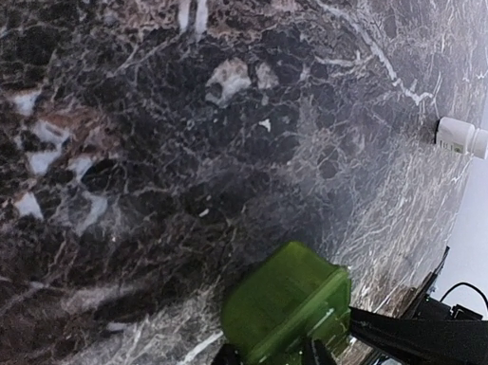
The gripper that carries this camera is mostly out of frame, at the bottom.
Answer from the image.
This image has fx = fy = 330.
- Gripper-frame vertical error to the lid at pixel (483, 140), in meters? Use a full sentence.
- The up/down offset of the lid at pixel (483, 140) from the tool axis, in the gripper's own frame, is 0.023 meters up.
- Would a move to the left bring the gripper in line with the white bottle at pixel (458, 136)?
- no
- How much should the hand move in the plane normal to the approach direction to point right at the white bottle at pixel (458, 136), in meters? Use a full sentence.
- In the gripper's own frame, pointing the fingers straight at the white bottle at pixel (458, 136) calls for a shift of 0.168 meters to the right and 0.022 meters up.
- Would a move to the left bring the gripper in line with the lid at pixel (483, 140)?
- no
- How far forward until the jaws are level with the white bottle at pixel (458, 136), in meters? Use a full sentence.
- Counting only the direction the gripper points, the white bottle at pixel (458, 136) is ahead of the jaw tips by 0.187 meters.
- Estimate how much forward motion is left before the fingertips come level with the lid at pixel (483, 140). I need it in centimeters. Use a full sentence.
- The forward distance from the fingertips along the gripper's axis to the lid at pixel (483, 140) is 17.1 centimeters.
